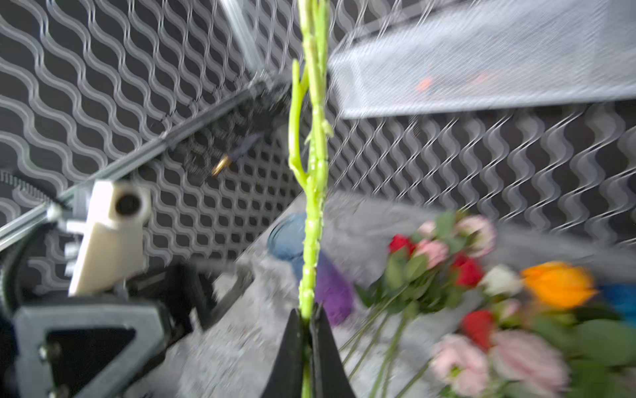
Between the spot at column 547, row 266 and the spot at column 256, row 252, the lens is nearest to the spot at column 547, row 266.
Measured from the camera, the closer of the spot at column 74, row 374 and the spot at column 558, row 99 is the spot at column 74, row 374.
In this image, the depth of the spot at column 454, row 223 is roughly 433 millimetres.
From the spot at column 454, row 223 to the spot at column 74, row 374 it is 523 millimetres.
